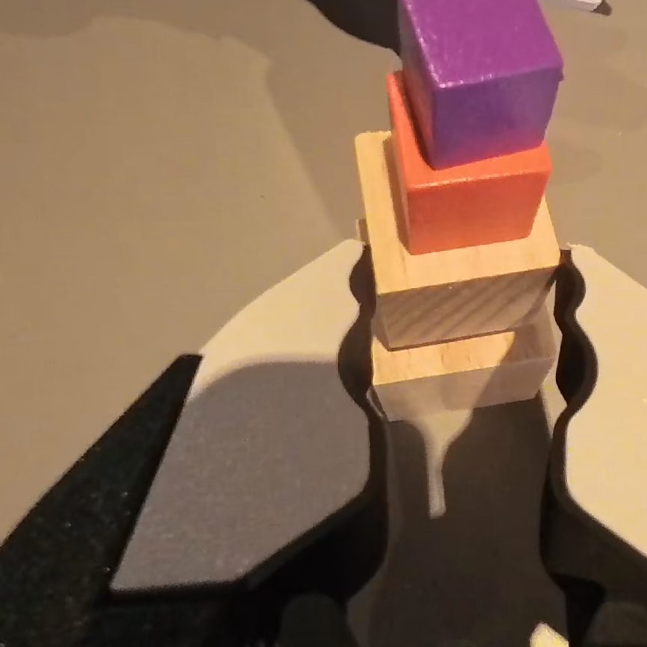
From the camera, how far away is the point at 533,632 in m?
0.176

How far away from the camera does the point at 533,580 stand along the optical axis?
0.180m

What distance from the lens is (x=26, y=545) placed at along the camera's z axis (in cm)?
7.6

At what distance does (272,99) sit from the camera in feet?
0.864

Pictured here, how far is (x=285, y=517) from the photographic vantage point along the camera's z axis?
0.236 feet

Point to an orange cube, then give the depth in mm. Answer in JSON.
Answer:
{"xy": [474, 200], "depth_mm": 102}

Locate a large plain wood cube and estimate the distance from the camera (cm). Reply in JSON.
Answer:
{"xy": [448, 370], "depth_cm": 15.2}

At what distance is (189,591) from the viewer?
68 mm

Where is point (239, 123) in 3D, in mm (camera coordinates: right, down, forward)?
(-29, -85, 262)

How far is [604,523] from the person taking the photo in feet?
0.205

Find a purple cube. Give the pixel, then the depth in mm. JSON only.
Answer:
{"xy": [483, 68], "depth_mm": 79}

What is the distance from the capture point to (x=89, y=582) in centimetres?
7.0
